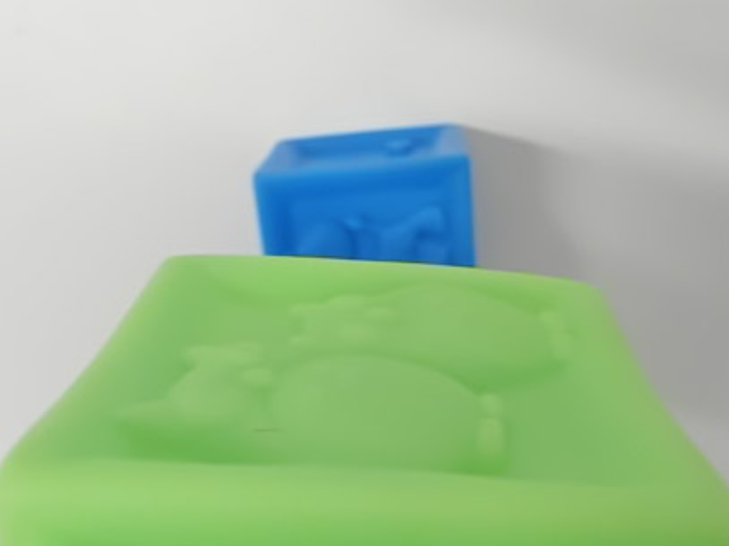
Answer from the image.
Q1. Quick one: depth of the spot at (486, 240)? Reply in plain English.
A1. The depth at the spot at (486, 240) is 27.2 cm.

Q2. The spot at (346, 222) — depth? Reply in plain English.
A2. The spot at (346, 222) sits 22.1 cm from the camera.

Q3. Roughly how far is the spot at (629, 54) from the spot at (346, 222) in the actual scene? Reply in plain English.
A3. The segment joining the spot at (629, 54) and the spot at (346, 222) has a length of 10.0 cm.

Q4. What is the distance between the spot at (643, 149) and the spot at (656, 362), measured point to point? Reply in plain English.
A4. The distance separating the spot at (643, 149) and the spot at (656, 362) is roughly 6.7 cm.

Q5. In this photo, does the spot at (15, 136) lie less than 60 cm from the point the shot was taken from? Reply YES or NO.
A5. YES

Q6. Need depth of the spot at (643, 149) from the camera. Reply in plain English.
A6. The picture puts the spot at (643, 149) at a depth of 26.4 cm.

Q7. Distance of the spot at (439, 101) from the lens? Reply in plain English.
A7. The spot at (439, 101) has a depth from the camera of 26.2 cm.

